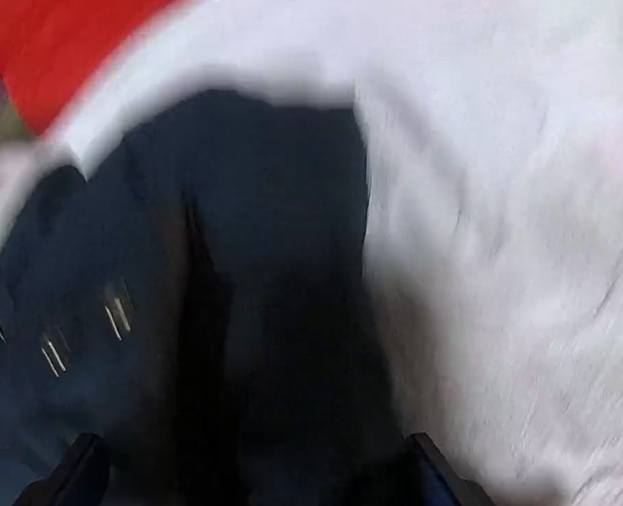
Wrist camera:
Tell me if the spot at pixel (420,171) is beyond 30cm from the camera. Yes or no? Answer: No.
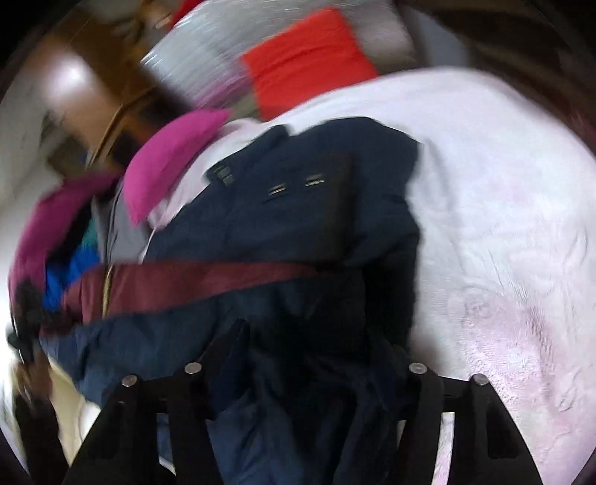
Tell me if the spot at pixel (215,91) is beyond 37cm from the camera. Yes or no? Answer: Yes.
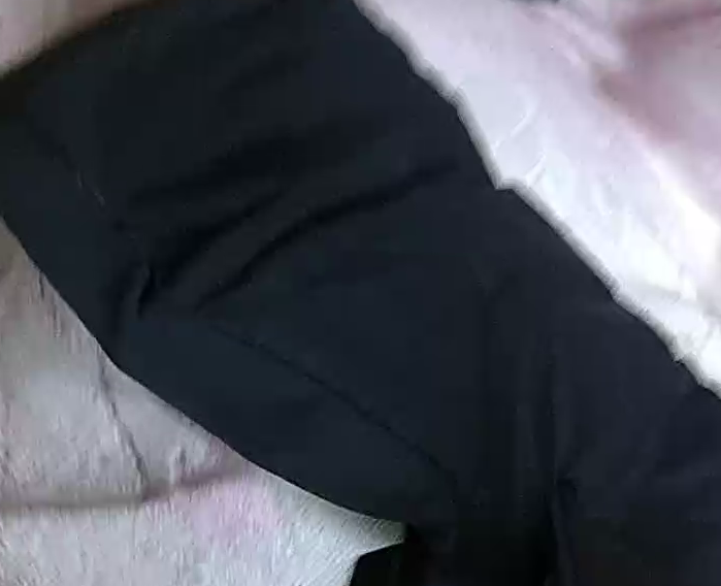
Tell me if the spot at pixel (190,270) is beyond 5.2cm from the camera. Yes or no? Answer: Yes.
